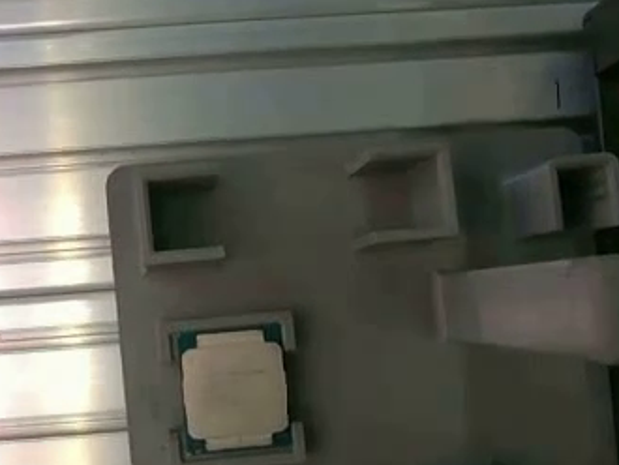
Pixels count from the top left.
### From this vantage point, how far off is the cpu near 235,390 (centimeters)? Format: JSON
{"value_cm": 30.8}

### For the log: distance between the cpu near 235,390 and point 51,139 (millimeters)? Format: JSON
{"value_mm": 138}

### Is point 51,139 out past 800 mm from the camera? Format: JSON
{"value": false}

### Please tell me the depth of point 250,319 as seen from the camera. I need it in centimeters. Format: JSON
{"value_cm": 31.5}

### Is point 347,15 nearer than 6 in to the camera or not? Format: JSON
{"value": false}

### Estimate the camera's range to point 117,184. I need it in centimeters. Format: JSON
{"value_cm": 32.1}

